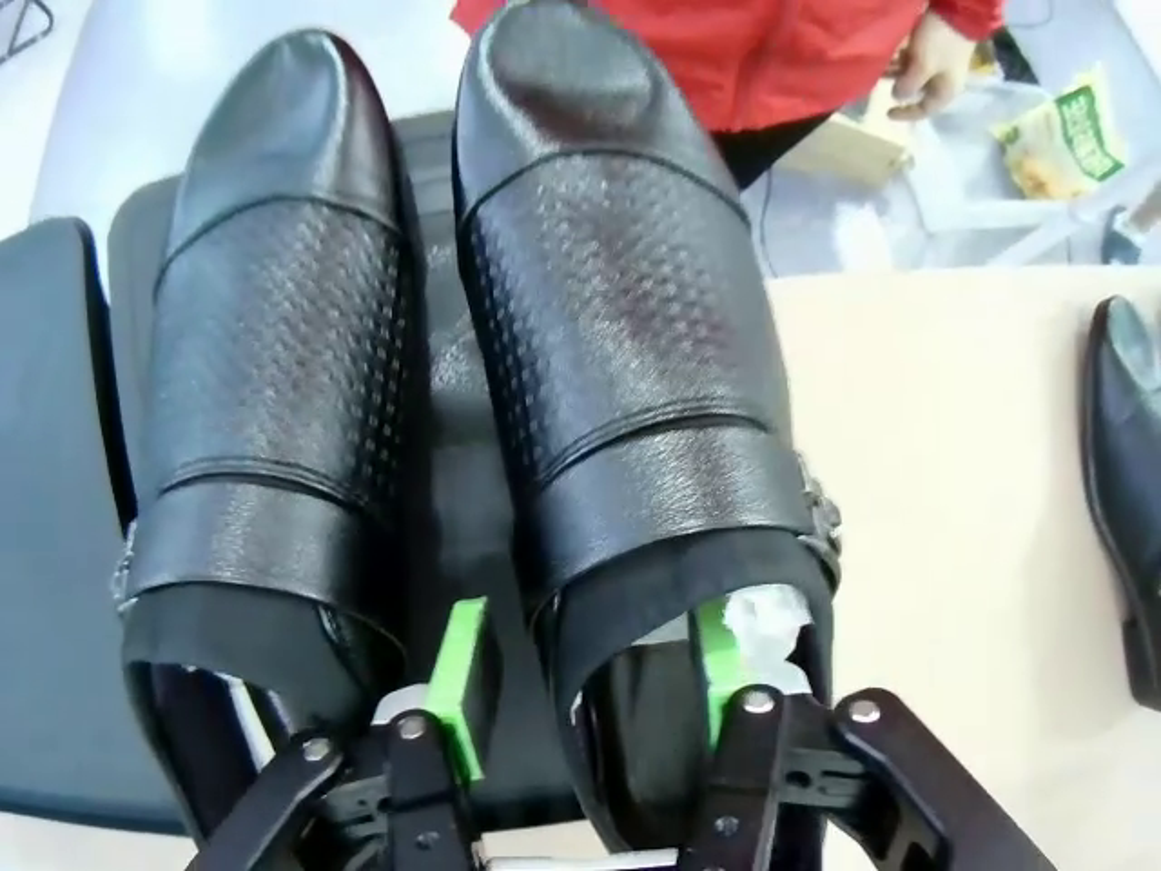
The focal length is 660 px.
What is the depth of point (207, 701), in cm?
16.3
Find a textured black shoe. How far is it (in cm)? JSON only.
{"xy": [610, 273], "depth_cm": 14.3}
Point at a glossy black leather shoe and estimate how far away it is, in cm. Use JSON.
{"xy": [263, 572], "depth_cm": 11.6}
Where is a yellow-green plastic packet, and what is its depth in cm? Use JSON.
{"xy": [1062, 146], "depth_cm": 114.1}
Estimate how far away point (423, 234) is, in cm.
19.7
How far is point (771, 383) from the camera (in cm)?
14.6
